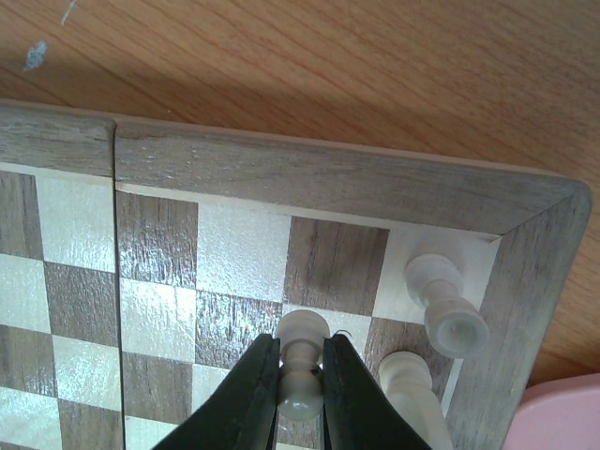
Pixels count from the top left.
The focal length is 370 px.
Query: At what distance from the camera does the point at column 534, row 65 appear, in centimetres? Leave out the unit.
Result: 11.6
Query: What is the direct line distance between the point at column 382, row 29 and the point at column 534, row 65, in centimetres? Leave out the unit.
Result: 5.0
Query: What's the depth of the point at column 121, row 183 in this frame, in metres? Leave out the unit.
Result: 0.116
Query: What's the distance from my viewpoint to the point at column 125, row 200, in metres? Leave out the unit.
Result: 0.118
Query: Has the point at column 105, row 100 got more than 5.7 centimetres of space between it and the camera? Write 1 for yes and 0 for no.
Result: 1
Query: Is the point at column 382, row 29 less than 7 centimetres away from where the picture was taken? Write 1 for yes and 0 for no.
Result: 0
